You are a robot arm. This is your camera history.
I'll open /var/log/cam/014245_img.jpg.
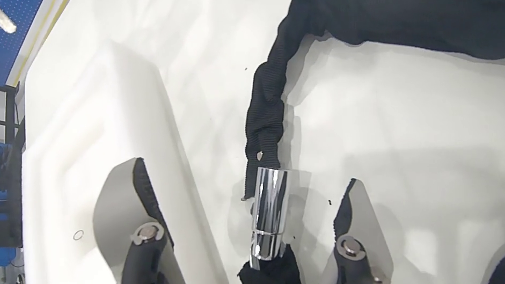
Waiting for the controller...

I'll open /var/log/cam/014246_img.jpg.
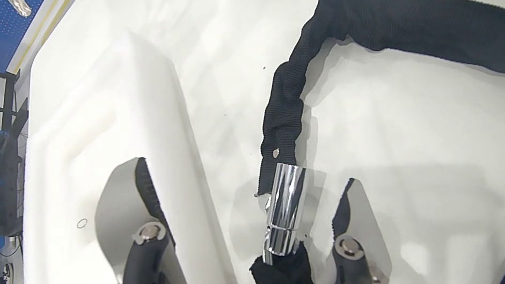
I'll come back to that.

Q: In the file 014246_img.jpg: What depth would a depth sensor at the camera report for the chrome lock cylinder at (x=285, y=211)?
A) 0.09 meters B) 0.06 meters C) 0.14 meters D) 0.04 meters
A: C)
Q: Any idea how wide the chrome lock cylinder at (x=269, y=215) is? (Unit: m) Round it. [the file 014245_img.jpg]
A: 0.02 meters
